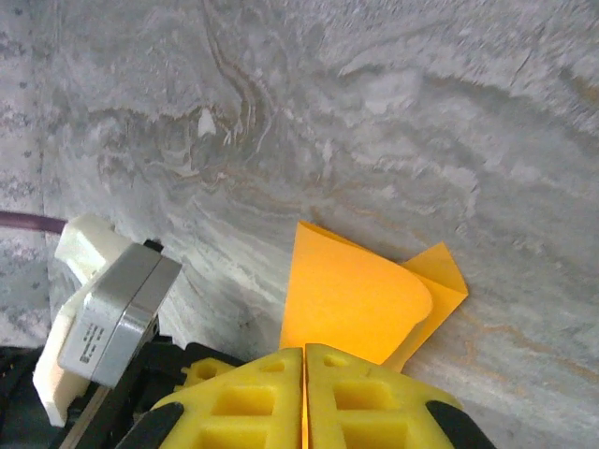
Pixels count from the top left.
Quick one: depth of the curled paper at pixel (351, 299)? Answer: 14.4 centimeters
Is the separation between the spot at (351, 283) and the camera under 7.2 centimeters? Answer: no
Tell me the distance from the viewpoint to the spot at (401, 78). Answer: 13.5 centimeters
The spot at (84, 70) — depth? Answer: 40.4 centimeters
